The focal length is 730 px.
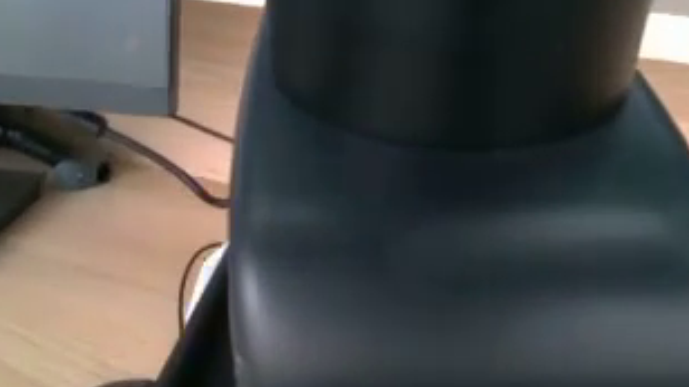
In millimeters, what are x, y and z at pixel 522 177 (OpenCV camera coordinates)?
(15, -1, 62)

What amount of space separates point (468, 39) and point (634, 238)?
21 millimetres

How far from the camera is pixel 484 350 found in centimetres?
5.7

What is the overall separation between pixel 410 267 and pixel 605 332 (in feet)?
0.053

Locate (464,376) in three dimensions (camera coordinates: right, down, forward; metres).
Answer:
(0.010, 0.015, 0.057)

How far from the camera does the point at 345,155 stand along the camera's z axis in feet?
0.211

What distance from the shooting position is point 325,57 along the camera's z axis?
0.212 ft

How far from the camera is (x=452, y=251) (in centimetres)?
5.8

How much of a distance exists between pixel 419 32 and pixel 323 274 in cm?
2.1

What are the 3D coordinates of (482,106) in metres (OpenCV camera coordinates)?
(0.012, -0.007, 0.062)

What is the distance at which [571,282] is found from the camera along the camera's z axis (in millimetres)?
57

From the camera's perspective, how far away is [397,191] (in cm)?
6.2

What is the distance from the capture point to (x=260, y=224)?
59 mm

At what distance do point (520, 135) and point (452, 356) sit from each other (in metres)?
0.020

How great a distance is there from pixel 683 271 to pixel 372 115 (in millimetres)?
29

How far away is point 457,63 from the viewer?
6.1 cm

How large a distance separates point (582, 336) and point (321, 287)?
2.1 centimetres

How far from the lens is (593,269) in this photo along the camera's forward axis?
0.057m
